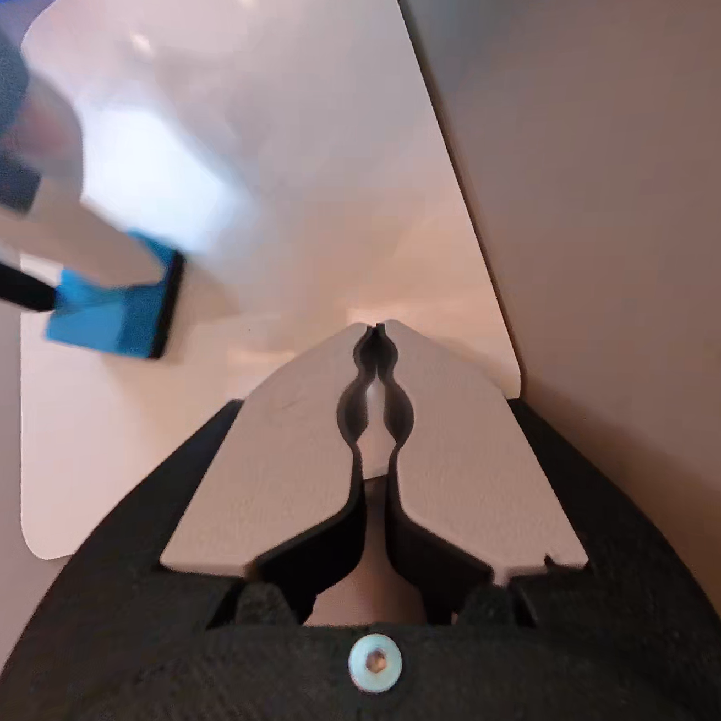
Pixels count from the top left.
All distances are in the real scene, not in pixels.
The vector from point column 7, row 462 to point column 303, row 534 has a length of 23.0 centimetres.
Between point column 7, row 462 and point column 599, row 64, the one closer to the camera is point column 599, row 64.
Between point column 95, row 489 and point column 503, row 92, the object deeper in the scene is point column 95, row 489.
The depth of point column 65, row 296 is 19.2 centimetres.
